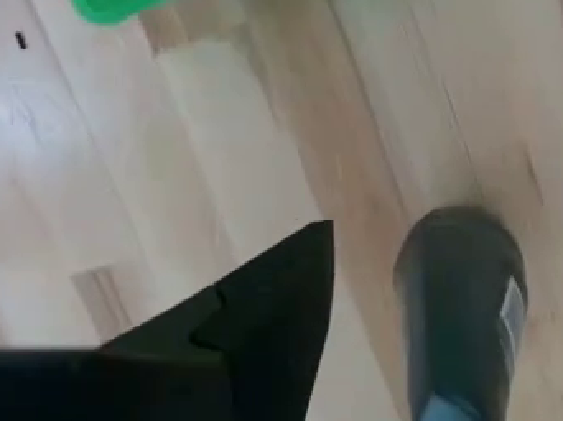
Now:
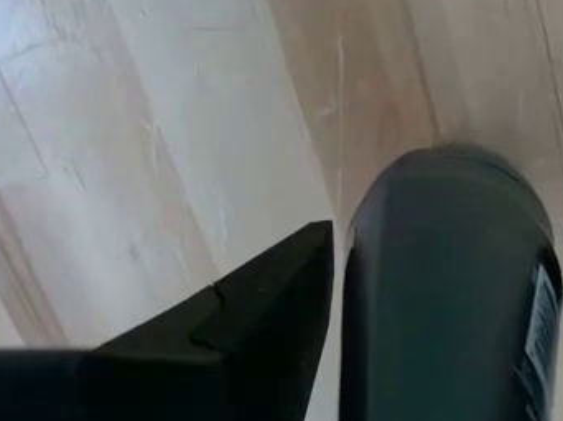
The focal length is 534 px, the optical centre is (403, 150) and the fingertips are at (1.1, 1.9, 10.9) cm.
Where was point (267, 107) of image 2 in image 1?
[293, 202]
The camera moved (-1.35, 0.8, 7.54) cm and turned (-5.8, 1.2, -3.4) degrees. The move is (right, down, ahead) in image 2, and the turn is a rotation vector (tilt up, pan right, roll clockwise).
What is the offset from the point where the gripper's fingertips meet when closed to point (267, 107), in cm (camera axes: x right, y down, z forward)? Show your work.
Same point in image 1: (293, 202)
Lens distortion: small
With the camera's turn undone = (293, 202) rotated by (5.8, -1.2, 3.4) degrees = (280, 141)
Shift in y = 141 - 107 = 34 px
Pixels from centre = 141 - 150 = -9 px
Depth = (focal length * move down - pixels from centre * move ahead) / shift = (534 * 0.8 - (-9) * 7.54) / 34 = (427.2 - (-67.86)) / 34 = 495.06 / 34 = 14.6 cm
Right of the camera = (x - centre x) * depth / focal length = (267 - 403) * 14.6 / 534 = -3.7 cm
Down from the camera = (y - centre y) * depth / focal length = (107 - 150) * 14.6 / 534 = -1.2 cm
From the fingertips = (right, down, depth) - fingertips = (-3.7, -1.2, 14.6) - (1.1, 1.9, 10.9) = (-4.8, -3.1, 3.7) cm
Is that point where the fingertips would close? no
